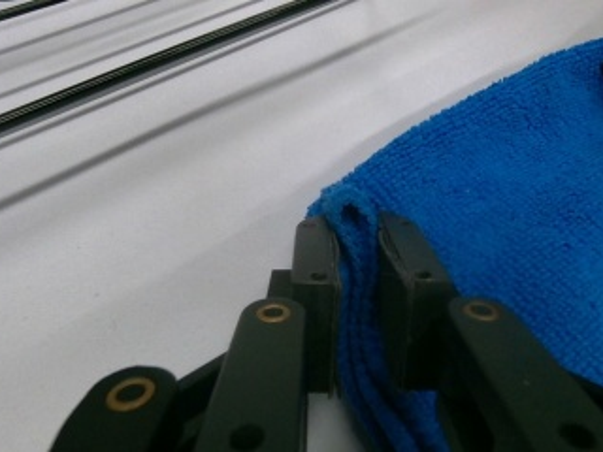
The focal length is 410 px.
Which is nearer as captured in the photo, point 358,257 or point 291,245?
point 358,257

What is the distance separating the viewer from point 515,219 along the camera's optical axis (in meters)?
0.10

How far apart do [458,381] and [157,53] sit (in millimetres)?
139

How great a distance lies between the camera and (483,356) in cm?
5.3

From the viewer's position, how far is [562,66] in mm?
116

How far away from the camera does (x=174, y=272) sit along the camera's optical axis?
11.2cm

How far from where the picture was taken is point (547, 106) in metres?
0.11

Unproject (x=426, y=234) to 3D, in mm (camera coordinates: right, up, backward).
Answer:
(30, -2, -96)

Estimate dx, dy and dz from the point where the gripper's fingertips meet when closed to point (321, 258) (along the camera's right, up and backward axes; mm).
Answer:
(-9, 1, 38)

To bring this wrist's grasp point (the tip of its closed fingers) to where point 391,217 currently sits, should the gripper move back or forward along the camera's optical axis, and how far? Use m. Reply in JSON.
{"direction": "back", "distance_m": 0.025}

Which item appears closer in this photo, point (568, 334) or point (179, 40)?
point (568, 334)

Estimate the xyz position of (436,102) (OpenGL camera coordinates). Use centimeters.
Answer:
(4.8, 4.4, -14.3)

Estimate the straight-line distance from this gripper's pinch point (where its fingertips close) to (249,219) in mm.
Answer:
30

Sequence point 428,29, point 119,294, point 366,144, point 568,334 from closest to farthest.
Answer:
point 568,334
point 119,294
point 366,144
point 428,29

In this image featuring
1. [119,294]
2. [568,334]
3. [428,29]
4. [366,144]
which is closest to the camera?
[568,334]

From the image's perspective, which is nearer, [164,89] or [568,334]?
[568,334]

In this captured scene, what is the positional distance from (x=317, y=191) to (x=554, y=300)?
2.71 inches

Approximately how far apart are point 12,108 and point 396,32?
0.447ft

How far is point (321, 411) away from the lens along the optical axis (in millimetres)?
91

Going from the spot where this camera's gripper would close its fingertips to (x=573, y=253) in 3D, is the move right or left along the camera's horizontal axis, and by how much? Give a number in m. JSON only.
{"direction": "right", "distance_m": 0.049}

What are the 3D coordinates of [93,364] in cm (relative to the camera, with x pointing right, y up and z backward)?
(-5.1, -3.4, -10.1)

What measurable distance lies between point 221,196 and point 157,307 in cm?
3.6

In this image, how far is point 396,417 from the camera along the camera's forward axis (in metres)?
0.08

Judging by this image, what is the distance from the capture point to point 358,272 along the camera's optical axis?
3.41 inches

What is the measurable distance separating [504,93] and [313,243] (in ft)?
0.23

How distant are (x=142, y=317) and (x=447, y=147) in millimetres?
90

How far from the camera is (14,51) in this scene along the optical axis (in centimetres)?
14.0
